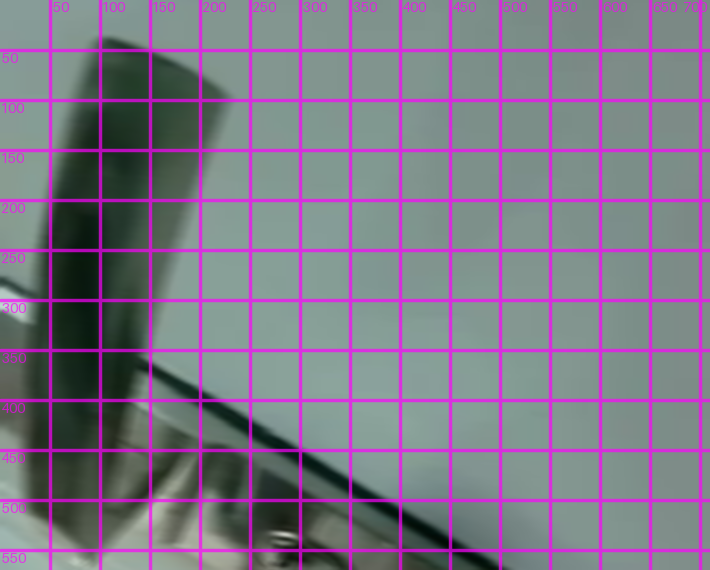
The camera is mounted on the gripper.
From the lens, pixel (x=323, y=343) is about 0.11 metres away.
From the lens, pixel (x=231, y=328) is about 0.12 metres away.
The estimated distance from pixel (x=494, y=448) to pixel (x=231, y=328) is 0.09 metres.
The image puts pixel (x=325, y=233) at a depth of 0.11 metres.
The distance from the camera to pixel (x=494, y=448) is 0.11 metres.
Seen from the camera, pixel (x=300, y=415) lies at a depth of 0.12 metres.
